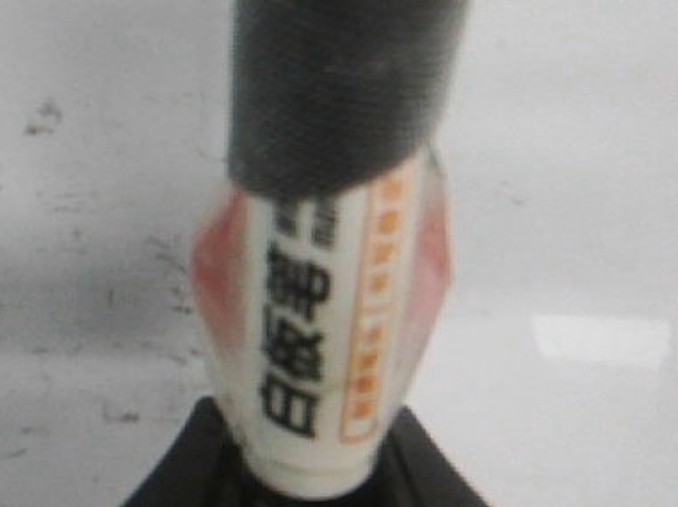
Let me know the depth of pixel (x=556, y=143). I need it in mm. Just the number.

152

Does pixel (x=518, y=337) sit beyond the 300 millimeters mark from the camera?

nope

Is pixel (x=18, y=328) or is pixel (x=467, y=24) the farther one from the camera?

pixel (x=18, y=328)

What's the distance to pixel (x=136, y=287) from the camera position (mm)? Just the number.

165

